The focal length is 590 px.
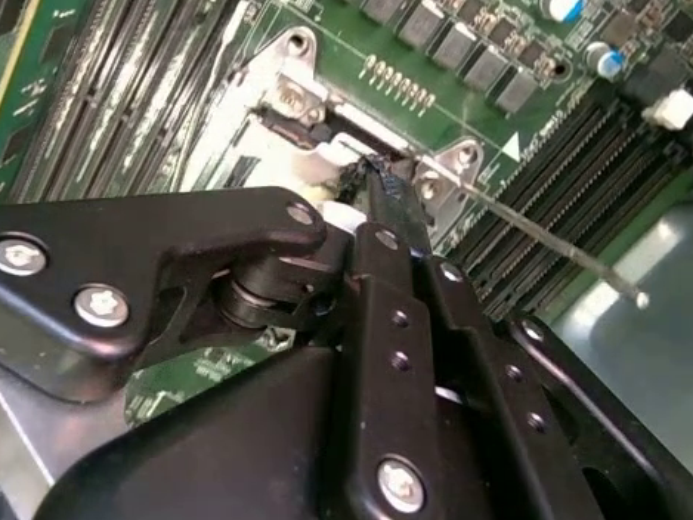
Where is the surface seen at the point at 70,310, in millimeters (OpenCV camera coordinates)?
(-33, 6, 69)

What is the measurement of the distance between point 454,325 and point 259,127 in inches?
2.99

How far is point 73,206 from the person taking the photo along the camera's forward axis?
8.5 centimetres

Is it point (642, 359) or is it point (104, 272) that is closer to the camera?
point (104, 272)

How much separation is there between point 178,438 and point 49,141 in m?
0.12

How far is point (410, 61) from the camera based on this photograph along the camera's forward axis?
0.504 ft

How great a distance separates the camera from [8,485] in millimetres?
70

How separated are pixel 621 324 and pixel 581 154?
0.06 m

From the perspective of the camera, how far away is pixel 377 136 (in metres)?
0.16

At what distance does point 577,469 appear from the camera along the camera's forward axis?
0.274ft

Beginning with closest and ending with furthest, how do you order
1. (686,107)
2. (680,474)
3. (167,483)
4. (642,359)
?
(167,483) < (680,474) < (686,107) < (642,359)

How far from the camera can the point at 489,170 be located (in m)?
0.17

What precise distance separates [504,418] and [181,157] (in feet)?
0.38

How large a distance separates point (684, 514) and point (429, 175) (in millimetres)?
101

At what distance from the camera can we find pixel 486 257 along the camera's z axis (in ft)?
0.60

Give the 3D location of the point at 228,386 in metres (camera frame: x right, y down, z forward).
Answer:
(-0.016, 0.017, 0.078)

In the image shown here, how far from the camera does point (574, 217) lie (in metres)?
0.18

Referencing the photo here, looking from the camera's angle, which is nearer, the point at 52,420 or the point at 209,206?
the point at 52,420

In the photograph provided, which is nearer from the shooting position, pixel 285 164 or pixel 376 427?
pixel 376 427

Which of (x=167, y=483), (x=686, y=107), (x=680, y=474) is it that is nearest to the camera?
(x=167, y=483)

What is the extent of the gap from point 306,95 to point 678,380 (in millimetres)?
124

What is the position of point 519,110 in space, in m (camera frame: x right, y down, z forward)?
(0.048, -0.041, 0.161)

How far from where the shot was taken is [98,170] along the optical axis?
0.541 ft
